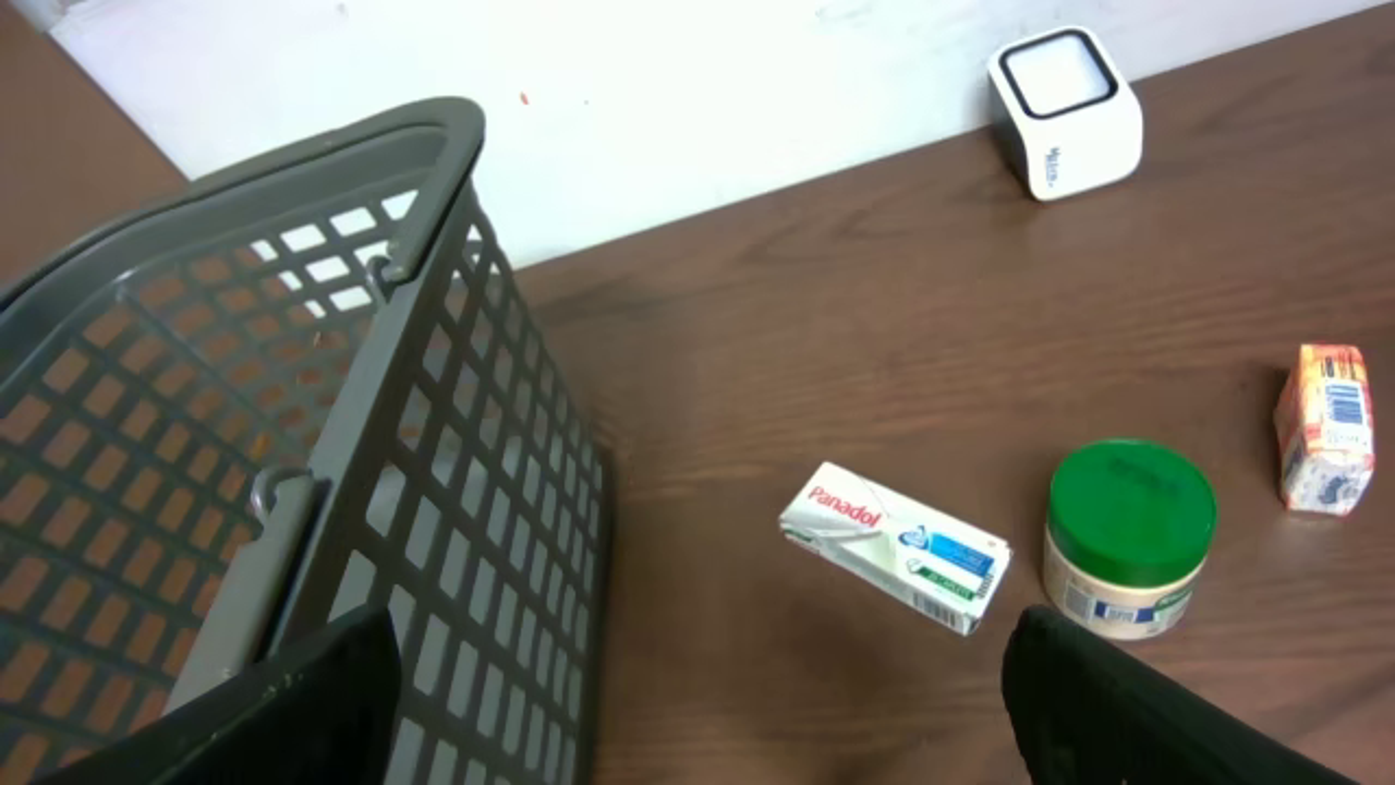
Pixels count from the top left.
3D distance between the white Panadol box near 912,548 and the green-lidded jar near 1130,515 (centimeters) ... 11.2
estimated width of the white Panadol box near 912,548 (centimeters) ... 5.2
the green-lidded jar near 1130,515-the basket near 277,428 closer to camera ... green-lidded jar
